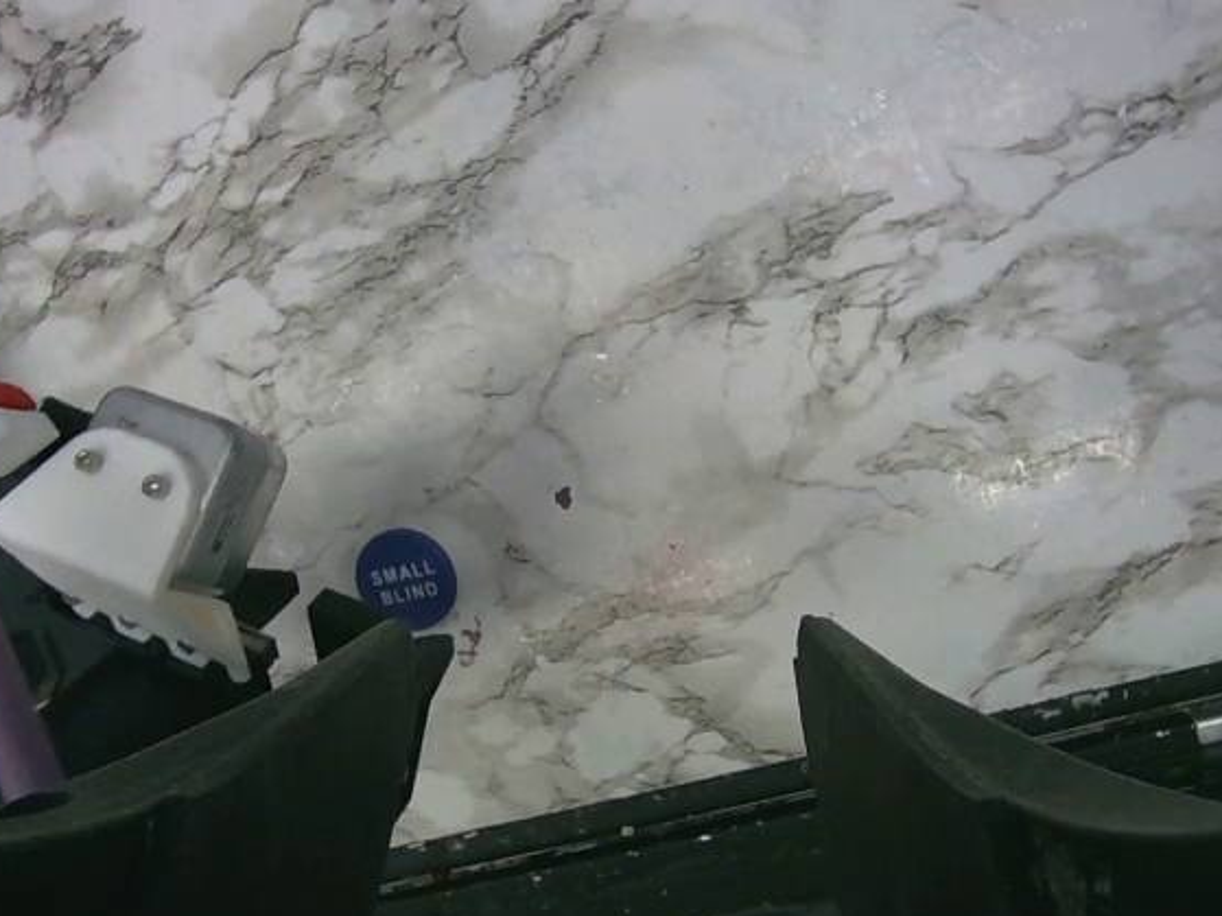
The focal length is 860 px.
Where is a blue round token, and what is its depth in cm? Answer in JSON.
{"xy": [405, 578], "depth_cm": 38.3}
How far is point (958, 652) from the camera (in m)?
0.35
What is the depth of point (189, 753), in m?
0.09
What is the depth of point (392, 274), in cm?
35.2
